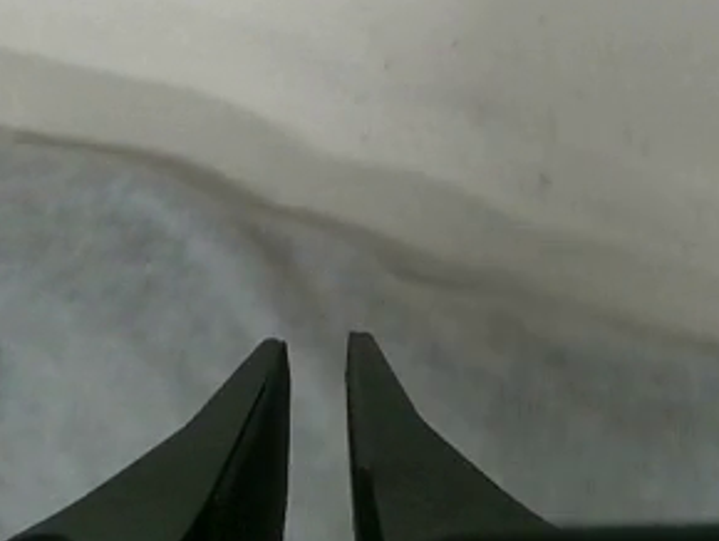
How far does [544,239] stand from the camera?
0.629 feet

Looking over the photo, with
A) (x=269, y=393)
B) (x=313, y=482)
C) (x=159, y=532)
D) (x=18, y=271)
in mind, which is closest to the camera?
(x=159, y=532)

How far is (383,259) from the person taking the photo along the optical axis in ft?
0.697

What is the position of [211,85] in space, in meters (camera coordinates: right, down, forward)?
(-0.034, -0.043, 0.225)

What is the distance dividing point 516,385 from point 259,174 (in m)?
0.076

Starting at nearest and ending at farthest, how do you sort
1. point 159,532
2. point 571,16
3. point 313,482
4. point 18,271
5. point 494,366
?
point 159,532, point 571,16, point 494,366, point 313,482, point 18,271

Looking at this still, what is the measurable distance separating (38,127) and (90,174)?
0.033 meters

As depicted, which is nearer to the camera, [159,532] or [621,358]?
[159,532]

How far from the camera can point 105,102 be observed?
9.61 inches

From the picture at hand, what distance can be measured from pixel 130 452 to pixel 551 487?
0.109 m

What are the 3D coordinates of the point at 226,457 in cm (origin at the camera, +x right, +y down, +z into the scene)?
(-1.3, 1.9, 9.7)

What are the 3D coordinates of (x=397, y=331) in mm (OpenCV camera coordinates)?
(8, 13, 209)

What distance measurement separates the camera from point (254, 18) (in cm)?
21.4

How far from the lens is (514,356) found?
198mm

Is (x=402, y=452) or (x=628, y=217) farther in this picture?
(x=628, y=217)

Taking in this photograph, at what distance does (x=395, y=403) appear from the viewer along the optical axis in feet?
0.377

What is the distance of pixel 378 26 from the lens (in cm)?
19.8

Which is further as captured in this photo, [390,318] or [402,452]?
[390,318]

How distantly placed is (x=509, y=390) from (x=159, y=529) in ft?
0.422

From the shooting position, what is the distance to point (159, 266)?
0.230 m

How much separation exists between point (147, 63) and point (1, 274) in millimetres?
66

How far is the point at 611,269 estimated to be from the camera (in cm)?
18.6
